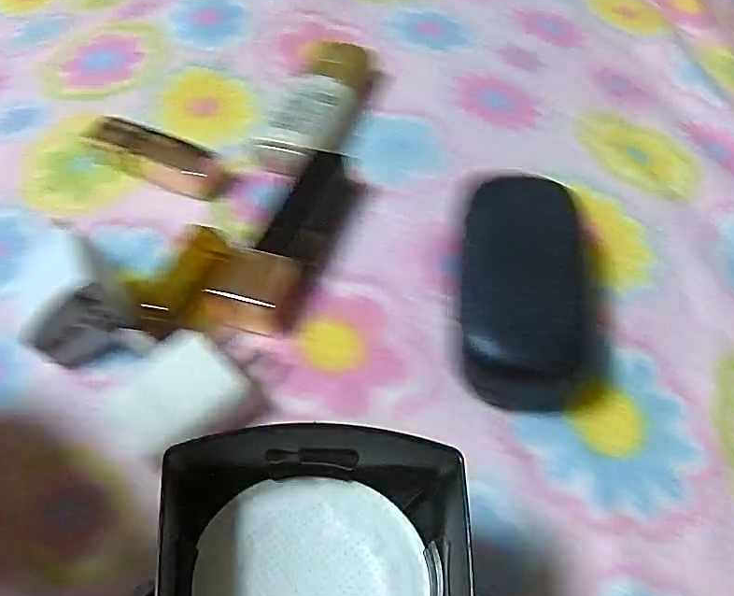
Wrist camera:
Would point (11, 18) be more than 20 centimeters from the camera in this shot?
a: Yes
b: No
a
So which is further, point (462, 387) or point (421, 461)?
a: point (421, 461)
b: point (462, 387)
b
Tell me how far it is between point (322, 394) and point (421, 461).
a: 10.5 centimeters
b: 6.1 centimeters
a
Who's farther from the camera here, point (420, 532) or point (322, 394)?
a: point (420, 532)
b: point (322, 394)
b
